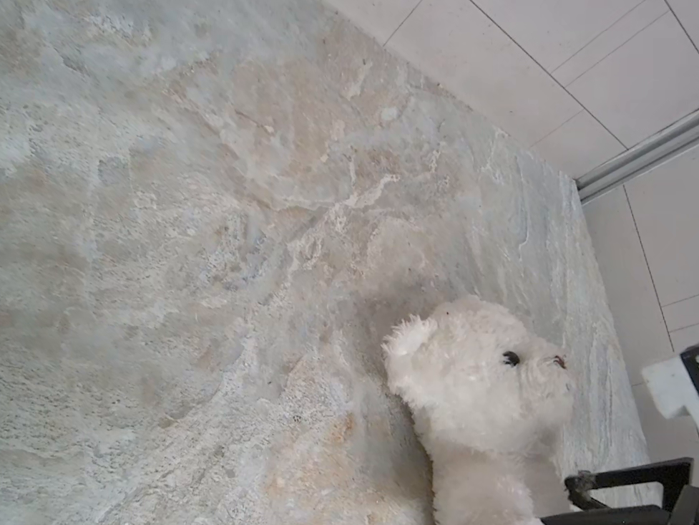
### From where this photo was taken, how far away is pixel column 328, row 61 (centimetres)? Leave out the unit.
48.1

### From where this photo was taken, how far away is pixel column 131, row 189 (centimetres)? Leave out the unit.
28.5

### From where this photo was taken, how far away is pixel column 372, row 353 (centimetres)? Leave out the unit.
36.8

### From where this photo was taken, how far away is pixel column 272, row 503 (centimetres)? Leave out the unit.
26.3

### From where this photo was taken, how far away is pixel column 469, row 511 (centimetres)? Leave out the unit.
30.2

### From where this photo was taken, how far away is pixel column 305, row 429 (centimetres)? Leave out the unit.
29.9

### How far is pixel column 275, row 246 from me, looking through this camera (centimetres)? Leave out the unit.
34.5

